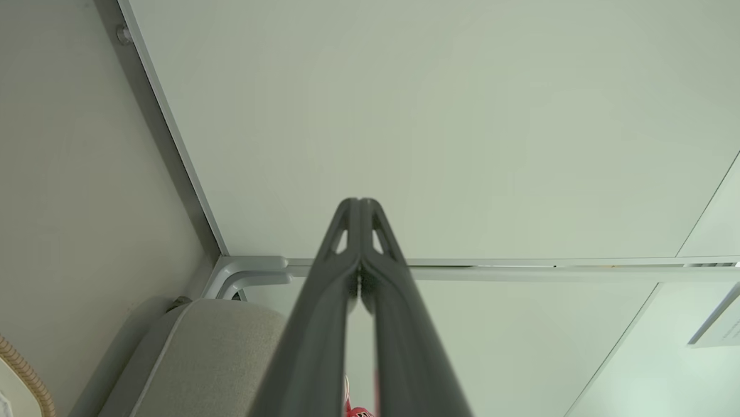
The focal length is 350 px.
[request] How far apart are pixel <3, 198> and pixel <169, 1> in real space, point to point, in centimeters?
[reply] 41.2
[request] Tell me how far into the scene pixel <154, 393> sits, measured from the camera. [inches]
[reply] 22.9
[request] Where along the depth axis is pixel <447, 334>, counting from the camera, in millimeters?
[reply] 1017
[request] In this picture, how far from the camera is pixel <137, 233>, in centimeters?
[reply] 70.0
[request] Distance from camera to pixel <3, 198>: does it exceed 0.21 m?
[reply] Yes
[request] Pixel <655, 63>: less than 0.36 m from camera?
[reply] No
